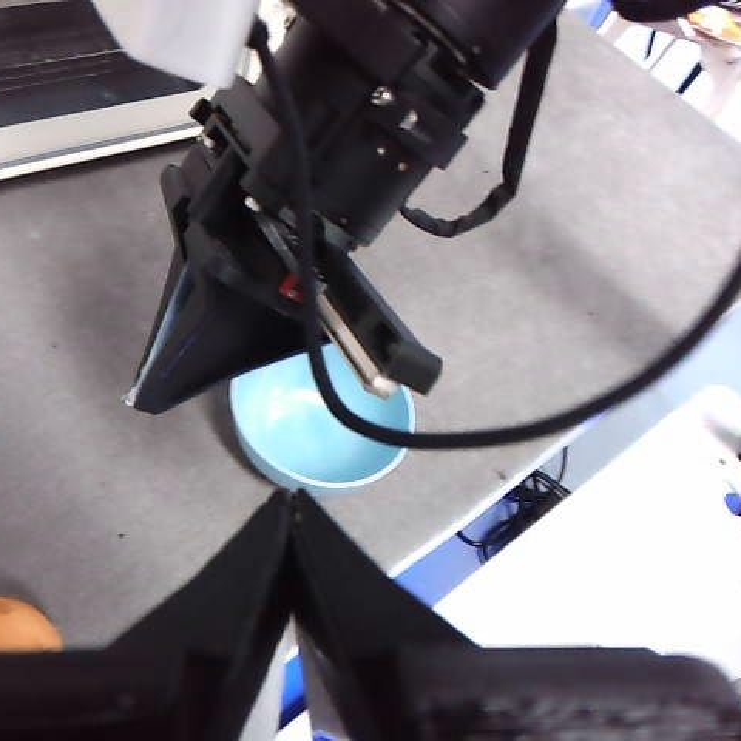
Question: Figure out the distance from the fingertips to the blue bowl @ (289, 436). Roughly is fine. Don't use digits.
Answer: three hundred sixty-five millimetres

